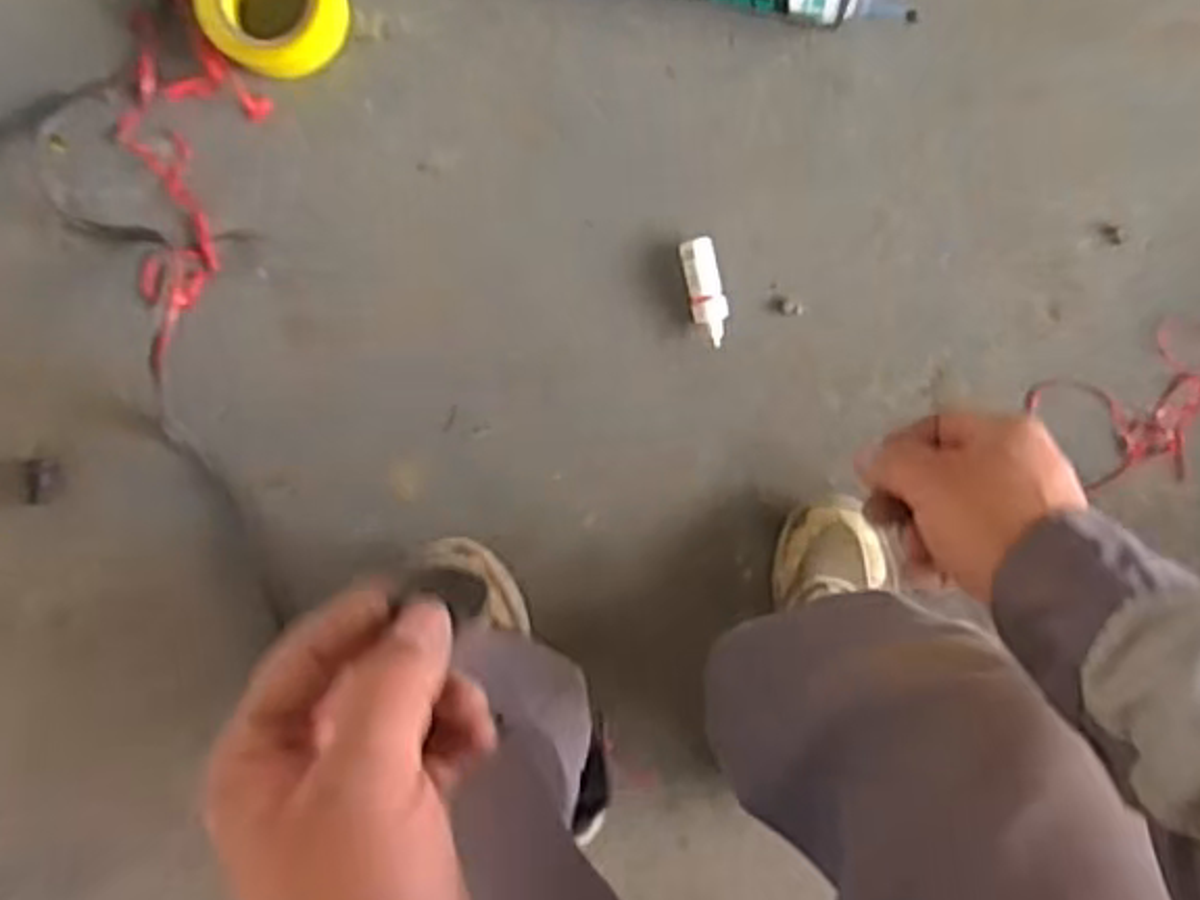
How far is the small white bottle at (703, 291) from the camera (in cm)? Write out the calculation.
Edge pixels: (694, 237), (718, 348)
Physical span ≈ 10.1 cm
Span in pixels = √((718 - 694)² + (348 - 237)²) = 114 px
Focal length ≈ 1180 px
Depth = focal length · physical span / span in pixels = 1180 · 10.1 / 114 = 104.5 cm
